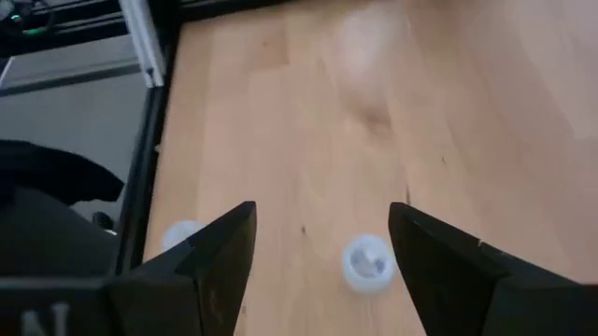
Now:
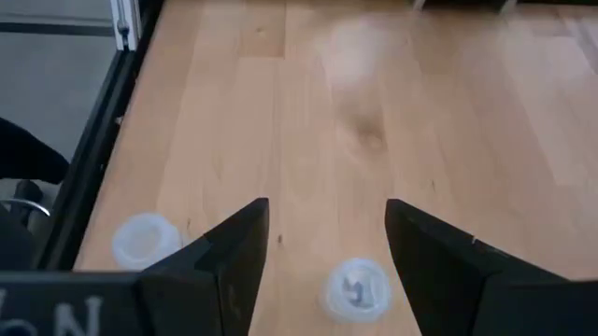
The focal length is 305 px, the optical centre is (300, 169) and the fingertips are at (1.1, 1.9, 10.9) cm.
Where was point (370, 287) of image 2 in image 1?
[374, 258]
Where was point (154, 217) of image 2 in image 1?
[191, 224]
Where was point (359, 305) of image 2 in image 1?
[366, 276]
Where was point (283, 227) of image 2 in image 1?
[305, 219]
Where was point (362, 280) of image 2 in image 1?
[366, 253]
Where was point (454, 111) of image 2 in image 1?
[461, 86]
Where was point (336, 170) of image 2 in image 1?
[348, 161]
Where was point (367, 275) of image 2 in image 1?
[371, 249]
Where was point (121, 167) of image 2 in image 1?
[163, 185]
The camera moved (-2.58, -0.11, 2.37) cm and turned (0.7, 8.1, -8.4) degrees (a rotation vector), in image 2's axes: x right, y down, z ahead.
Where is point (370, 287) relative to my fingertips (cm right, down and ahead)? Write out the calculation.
Same point in image 1: (374, 258)
Lens distortion: small
Corrected for the turn = (374, 258) rotated by (-0.7, -8.1, 8.4) degrees = (316, 267)
Disparity in x = 316 − 370 = -54 px
Pixels from centre = 316 − 300 = 16 px
Depth = (focal length × move right − pixels from centre × move ahead) / disparity = (305 × (-2.58) − 16 × 2.37) / (-54) = (-786.9 − 37.92) / (-54) = -824.82 / (-54) = 15.3 cm
Right of the camera = (x − centre x) × depth / focal length = (370 − 300) × 15.3 / 305 = 3.5 cm
Down from the camera = (y − centre y) × depth / focal length = (287 − 169) × 15.3 / 305 = 5.9 cm
Offset = (right, down, depth) − fingertips = (3.5, 5.9, 15.3) − (1.1, 1.9, 10.9) = (2.4, 4.0, 4.4) cm
Would the fingertips close on that exact spot? no
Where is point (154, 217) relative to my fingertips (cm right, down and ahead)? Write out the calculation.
Same point in image 1: (191, 224)
Lens distortion: small
Corrected for the turn = (191, 224) rotated by (-0.7, -8.1, 8.4) degrees = (131, 211)
Disparity in x = 131 − 154 = -23 px
Pixels from centre = 131 − 300 = -169 px
Depth = (focal length × move right − pixels from centre × move ahead) / disparity = (305 × (-2.58) − (-169) × 2.37) / (-23) = (-786.9 − (-400.53)) / (-23) = -386.37 / (-23) = 16.8 cm
Right of the camera = (x − centre x) × depth / focal length = (154 − 300) × 16.8 / 305 = -8.0 cm
Down from the camera = (y − centre y) × depth / focal length = (217 − 169) × 16.8 / 305 = 2.6 cm
Offset = (right, down, depth) − fingertips = (-8.0, 2.6, 16.8) − (1.1, 1.9, 10.9) = (-9.1, 0.7, 5.9) cm
Would the fingertips close on that exact spot? no
